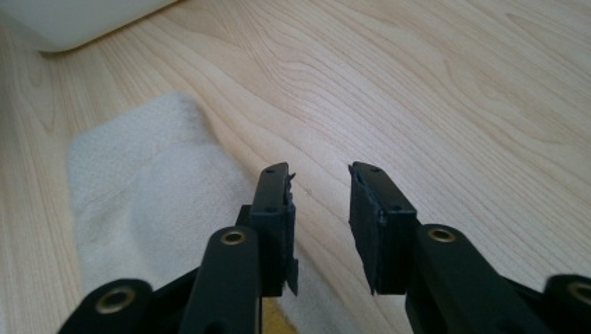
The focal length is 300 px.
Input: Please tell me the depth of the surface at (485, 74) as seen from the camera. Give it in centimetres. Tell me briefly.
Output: The surface at (485, 74) sits 18.2 cm from the camera.
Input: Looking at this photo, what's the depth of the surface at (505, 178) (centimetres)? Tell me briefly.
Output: Seen from the camera, the surface at (505, 178) lies at a depth of 15.1 cm.
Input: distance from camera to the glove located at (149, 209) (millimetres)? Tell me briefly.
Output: From the viewpoint of this photo, the glove located at (149, 209) is 147 mm away.
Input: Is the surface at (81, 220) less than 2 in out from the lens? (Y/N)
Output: N
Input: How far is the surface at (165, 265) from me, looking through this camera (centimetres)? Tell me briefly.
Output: In camera coordinates, the surface at (165, 265) has a depth of 13.4 cm.
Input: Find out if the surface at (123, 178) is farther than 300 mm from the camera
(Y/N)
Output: N
